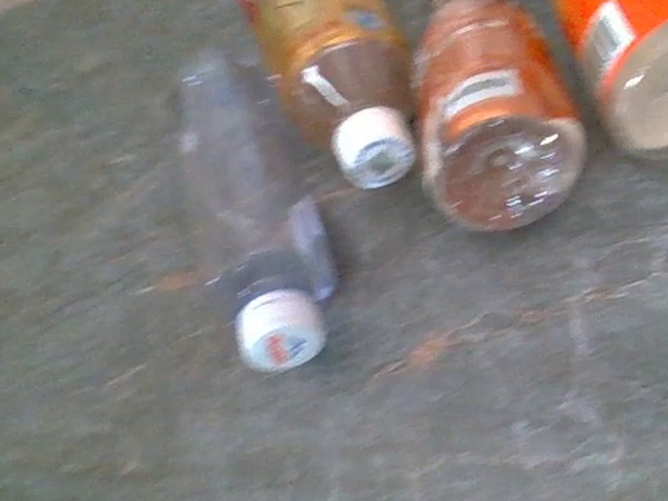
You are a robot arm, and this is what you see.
Q: After mirroring the image left-to-right, is the orange NFC bottle at 502,134 on the left or right side?
A: left
Q: To put the white cap at 371,141 on the opposite side of the orange NFC bottle at 502,134 in the camera's view, should it be moved left or right?
A: right
